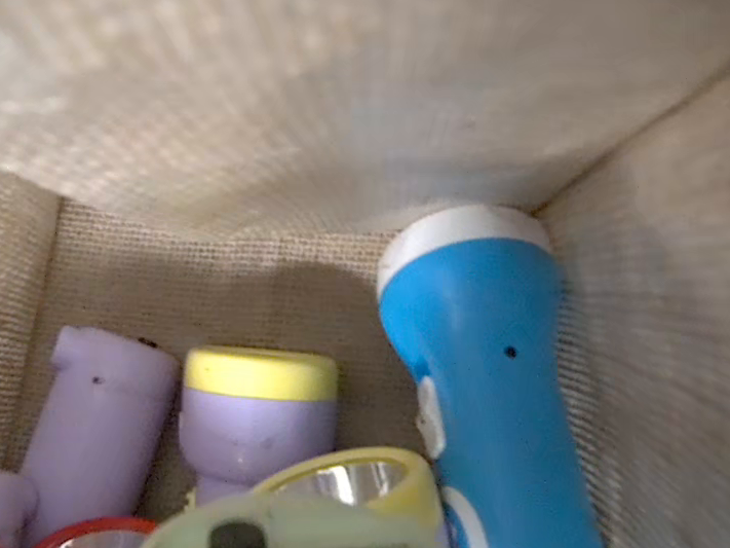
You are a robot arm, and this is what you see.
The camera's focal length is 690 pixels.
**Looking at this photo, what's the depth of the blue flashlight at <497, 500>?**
about 13.7 centimetres

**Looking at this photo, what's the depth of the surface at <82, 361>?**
about 18.3 centimetres

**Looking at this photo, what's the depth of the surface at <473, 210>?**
about 15.9 centimetres

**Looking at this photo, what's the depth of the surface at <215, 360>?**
about 17.5 centimetres

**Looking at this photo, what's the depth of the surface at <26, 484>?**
about 16.4 centimetres

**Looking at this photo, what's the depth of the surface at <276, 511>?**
about 8.8 centimetres

